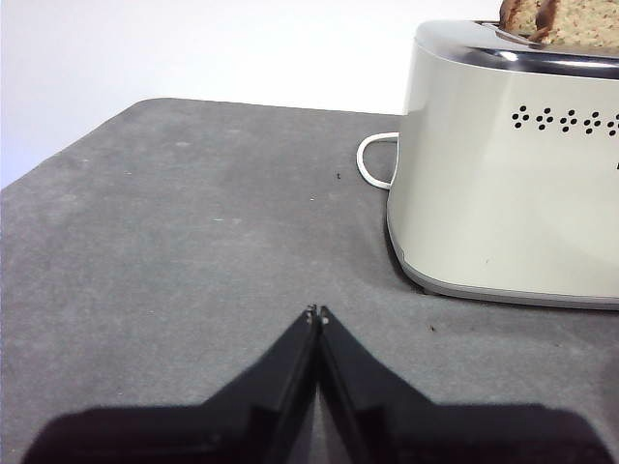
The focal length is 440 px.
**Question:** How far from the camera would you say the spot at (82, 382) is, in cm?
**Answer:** 25.8 cm

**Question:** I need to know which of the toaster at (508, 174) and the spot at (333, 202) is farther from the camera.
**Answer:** the spot at (333, 202)

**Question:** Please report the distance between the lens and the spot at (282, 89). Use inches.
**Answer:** 29.5 in

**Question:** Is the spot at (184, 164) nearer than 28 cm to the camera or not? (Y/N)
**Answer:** N

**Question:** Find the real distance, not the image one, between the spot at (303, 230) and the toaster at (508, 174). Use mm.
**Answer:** 198 mm

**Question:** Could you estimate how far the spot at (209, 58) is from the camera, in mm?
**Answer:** 726 mm

